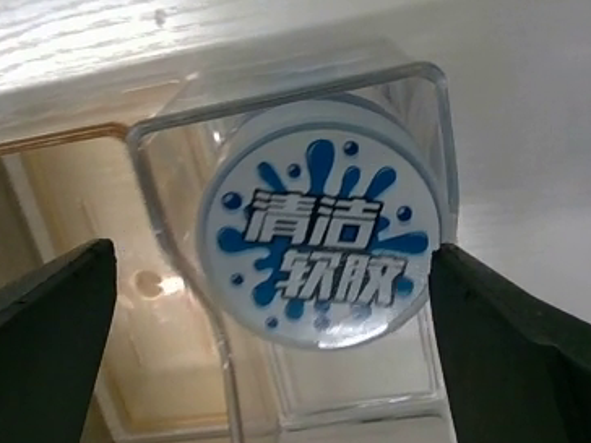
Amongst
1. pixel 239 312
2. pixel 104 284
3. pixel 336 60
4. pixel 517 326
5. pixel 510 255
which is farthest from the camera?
pixel 510 255

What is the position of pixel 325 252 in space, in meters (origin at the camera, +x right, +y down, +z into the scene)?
(0.007, 0.007, 0.160)

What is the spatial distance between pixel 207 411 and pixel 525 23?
20.2cm

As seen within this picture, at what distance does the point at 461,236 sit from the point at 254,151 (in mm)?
115

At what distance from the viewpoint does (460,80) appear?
8.36 inches

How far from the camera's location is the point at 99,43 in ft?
0.716

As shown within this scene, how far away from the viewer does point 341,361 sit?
0.265 metres

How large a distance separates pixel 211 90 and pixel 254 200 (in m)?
0.078

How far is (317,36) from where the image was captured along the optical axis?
0.210 metres

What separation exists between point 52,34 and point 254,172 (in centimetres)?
11.4

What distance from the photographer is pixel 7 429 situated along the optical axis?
0.322ft

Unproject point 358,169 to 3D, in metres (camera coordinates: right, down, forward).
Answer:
(0.015, -0.012, 0.152)

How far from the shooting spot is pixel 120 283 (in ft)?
0.849

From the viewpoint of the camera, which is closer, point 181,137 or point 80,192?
point 181,137

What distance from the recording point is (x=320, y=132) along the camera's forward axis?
0.148 m

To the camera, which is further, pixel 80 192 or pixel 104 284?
pixel 80 192

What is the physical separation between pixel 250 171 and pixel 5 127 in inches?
4.96

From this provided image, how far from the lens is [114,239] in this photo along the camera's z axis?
0.821ft

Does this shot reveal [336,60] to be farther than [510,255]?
No

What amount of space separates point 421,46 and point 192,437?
19.1 cm

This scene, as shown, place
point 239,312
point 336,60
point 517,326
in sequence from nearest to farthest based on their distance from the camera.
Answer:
1. point 517,326
2. point 239,312
3. point 336,60

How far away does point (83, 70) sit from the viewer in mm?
223

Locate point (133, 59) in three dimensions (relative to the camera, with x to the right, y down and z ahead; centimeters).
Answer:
(-5.7, -5.7, 21.9)
